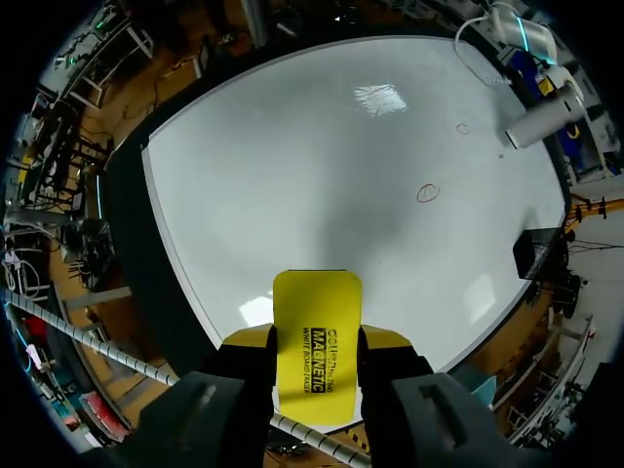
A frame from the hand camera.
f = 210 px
Quick one: pixel (307, 293) nearer the lens than the board located at (322, 175)?
Yep.
Quick one: pixel (212, 293) nearer the lens than the yellow eraser located at (318, 340)?
Nope.
I want to know how far pixel (364, 147) is from the camera. In inches, please.
Around 9.4 inches.
Can you tell how far pixel (432, 266) is from the camera, in inches?
Around 9.2 inches.
What distance separates pixel (214, 148) from the camera, in inches?
Around 9.4 inches.
I need to know if pixel (329, 107) is closer than 6 inches to the camera.
Nope.
